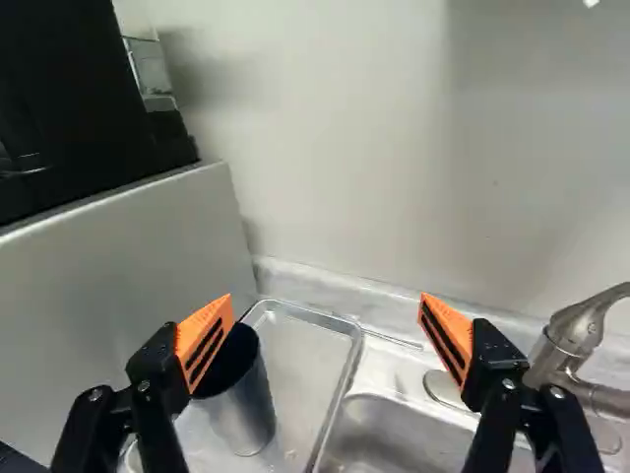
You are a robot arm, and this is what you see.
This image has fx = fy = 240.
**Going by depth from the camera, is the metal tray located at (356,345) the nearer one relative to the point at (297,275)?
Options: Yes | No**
Yes

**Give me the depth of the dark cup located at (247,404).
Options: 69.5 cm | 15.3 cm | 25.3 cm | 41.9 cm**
25.3 cm

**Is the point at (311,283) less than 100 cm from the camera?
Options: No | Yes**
Yes

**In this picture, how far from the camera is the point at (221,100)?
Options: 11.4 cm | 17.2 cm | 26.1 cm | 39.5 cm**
39.5 cm

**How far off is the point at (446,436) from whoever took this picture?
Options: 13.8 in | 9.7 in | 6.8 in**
13.8 in

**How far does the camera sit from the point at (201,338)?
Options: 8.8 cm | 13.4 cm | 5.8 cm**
13.4 cm

